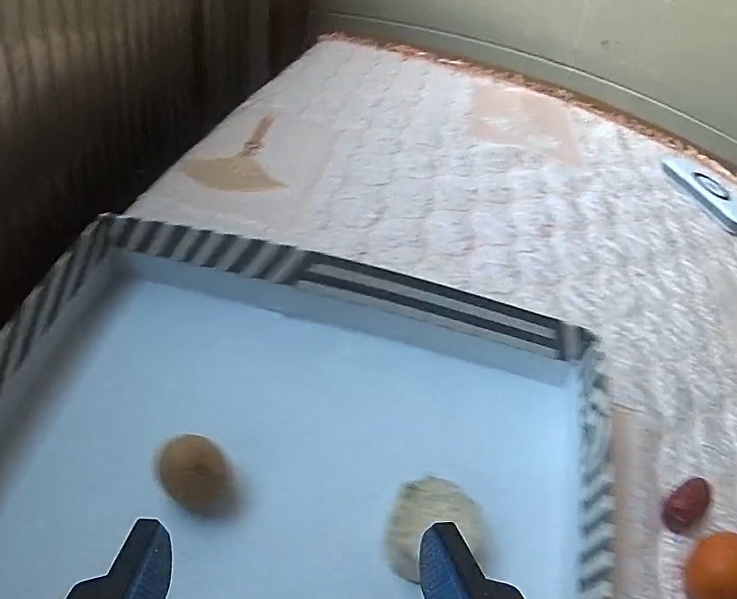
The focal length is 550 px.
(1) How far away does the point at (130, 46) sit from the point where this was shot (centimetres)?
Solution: roughly 42.6 centimetres
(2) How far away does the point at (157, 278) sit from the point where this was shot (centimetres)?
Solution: roughly 24.3 centimetres
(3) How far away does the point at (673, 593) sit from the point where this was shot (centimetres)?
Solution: roughly 17.4 centimetres
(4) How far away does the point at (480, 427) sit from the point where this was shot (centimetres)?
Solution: roughly 21.6 centimetres
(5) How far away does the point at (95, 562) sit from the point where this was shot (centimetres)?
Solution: roughly 15.0 centimetres
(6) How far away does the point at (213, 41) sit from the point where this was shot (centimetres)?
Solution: roughly 56.5 centimetres
